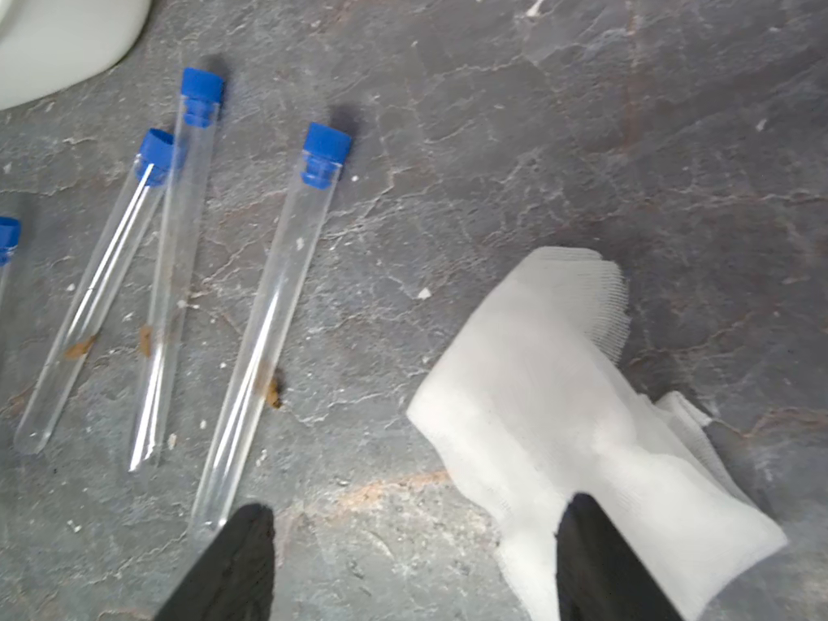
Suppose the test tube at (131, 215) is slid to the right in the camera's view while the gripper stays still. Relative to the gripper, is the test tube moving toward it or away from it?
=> toward it
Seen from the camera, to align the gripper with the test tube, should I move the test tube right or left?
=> right
